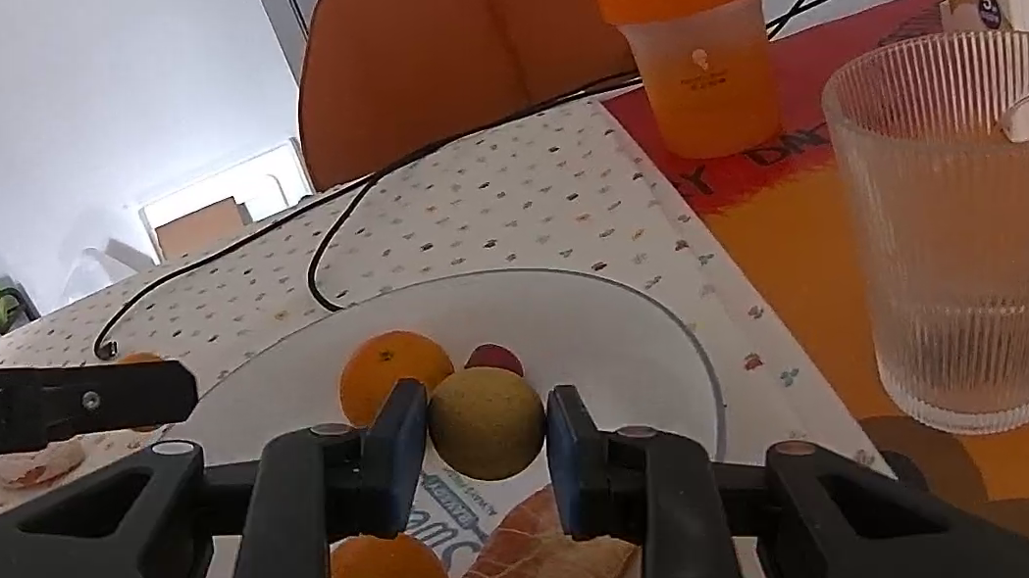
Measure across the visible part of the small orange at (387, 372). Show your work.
True size ≈ 3.9 cm
Opposite edges: (340, 399), (438, 344)
Apparent size = √((438 − 340)² + (399 − 344)²) = 112 px
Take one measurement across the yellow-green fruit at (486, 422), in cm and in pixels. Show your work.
True size ≈ 2.0 cm
Opposite edges: (486, 367), (486, 480)
Apparent size = 480 − 367 = 113 px
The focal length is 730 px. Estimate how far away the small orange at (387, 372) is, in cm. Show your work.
Distance = focal length × true size / apparent size = 730 × 3.9 / 112 = 25.4 cm
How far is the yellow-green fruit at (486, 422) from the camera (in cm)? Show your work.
Distance = focal length × true size / apparent size = 730 × 2.0 / 113 = 12.9 cm
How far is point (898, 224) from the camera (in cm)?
15.2
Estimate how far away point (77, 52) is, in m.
1.535
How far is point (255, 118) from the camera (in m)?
1.666
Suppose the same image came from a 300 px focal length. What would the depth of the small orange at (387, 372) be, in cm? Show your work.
Distance = focal length × true size / apparent size = 300 × 3.9 / 112 = 10.4 cm
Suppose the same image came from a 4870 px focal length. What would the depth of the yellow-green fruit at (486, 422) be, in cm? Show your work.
Distance = focal length × true size / apparent size = 4870 × 2.0 / 113 = 86.2 cm
